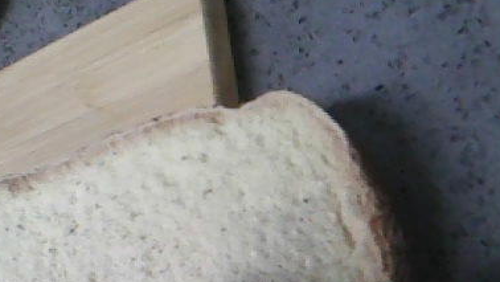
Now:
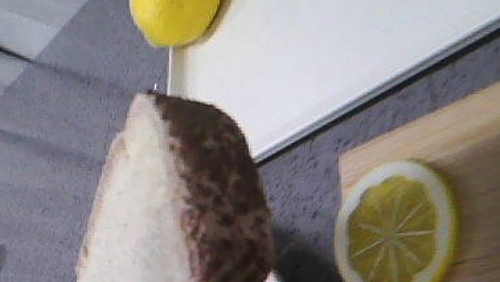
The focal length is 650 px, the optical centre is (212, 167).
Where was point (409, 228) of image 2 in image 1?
out of view
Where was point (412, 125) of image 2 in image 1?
out of view
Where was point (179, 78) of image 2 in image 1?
out of view
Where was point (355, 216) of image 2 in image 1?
out of view
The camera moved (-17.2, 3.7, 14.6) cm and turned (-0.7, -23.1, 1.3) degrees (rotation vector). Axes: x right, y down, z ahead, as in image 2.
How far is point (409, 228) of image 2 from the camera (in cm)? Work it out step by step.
Match in image 1: out of view, so can't triangulate
Depth ≈ 25.3 cm
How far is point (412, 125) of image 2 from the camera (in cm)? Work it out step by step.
Match in image 1: out of view, so can't triangulate
Depth ≈ 27.2 cm
